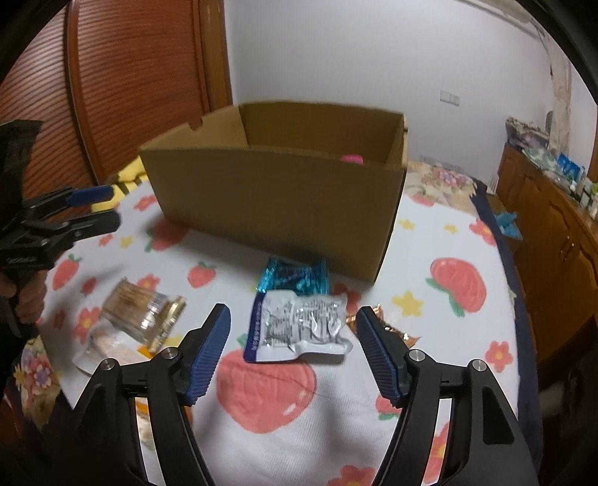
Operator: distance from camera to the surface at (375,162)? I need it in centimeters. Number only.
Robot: 34.8
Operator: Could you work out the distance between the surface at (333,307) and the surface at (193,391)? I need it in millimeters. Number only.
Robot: 135
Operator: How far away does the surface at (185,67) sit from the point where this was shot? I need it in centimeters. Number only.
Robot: 78.6
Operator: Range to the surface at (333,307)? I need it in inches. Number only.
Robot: 7.1
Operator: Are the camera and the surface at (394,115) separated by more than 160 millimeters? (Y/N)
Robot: Y
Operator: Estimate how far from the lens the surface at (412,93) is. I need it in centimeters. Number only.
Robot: 132.6
